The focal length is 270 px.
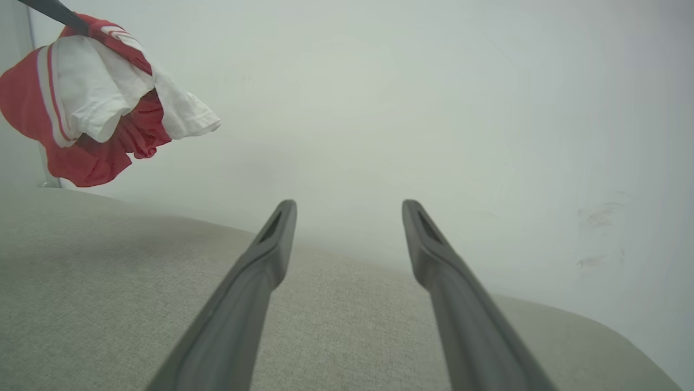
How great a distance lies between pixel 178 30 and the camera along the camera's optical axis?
56.3 cm

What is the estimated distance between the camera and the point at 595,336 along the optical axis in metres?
0.34

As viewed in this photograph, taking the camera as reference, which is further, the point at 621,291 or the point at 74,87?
the point at 621,291

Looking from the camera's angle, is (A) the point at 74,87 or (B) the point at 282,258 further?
(A) the point at 74,87

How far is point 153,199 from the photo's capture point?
27.88 inches

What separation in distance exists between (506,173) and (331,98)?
0.37m

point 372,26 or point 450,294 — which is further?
point 372,26

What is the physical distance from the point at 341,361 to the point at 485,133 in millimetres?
450

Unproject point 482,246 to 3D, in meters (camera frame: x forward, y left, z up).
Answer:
(0.547, -0.287, -0.113)

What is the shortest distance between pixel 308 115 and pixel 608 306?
0.74 meters

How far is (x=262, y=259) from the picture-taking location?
3.17 inches

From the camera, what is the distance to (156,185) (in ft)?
2.28

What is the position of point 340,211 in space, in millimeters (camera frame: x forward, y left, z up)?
(594, 12, -42)

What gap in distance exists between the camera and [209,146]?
623 millimetres

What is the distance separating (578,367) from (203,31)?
2.710 ft

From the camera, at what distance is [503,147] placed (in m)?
0.49

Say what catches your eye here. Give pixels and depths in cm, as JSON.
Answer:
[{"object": "pale wall", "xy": [434, 108], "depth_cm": 49.7}]

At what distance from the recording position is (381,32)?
0.48 meters
